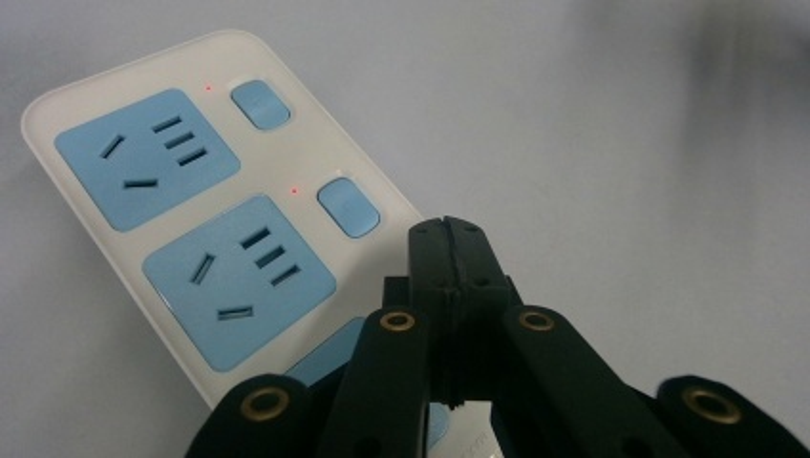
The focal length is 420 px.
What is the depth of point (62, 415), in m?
0.107
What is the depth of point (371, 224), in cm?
11.5
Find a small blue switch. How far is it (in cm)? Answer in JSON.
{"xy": [256, 100], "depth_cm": 12.5}
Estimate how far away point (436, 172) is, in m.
0.162
